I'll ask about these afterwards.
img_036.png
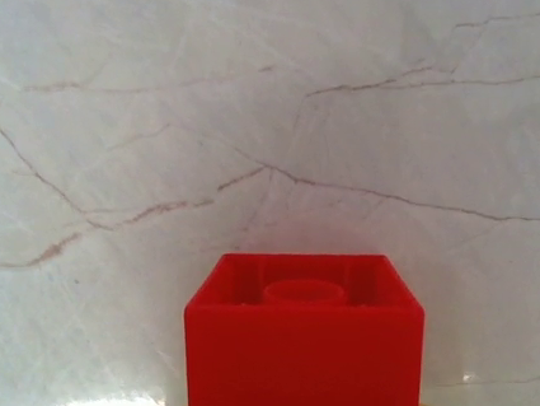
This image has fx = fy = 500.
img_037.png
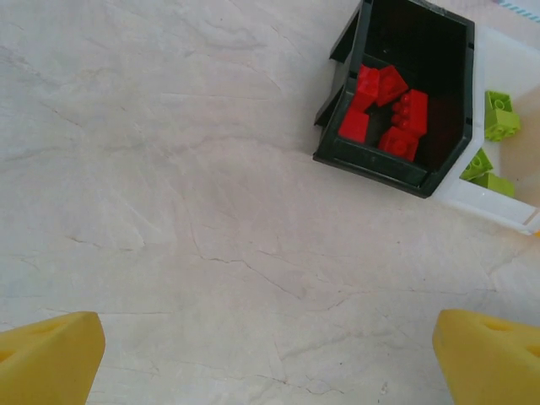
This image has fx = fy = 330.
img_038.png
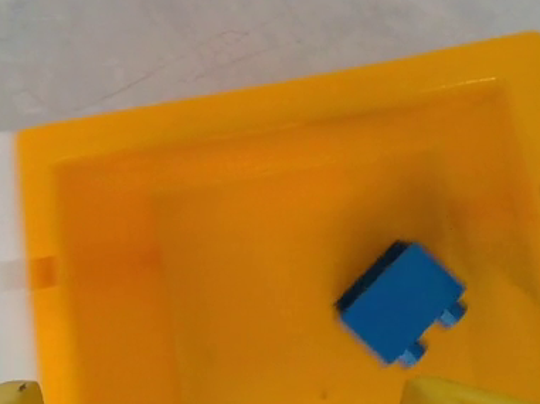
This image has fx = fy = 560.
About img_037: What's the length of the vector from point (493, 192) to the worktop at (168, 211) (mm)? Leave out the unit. 301
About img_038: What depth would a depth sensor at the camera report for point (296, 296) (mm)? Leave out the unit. 194
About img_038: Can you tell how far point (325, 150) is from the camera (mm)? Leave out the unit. 178
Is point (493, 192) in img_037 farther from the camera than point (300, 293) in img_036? Yes
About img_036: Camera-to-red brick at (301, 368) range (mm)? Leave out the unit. 62
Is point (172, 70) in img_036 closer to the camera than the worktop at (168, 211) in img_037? Yes
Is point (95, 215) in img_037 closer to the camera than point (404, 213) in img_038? No
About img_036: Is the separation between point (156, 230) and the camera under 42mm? No
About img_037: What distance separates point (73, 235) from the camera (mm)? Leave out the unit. 259
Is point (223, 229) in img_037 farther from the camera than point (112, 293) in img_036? Yes
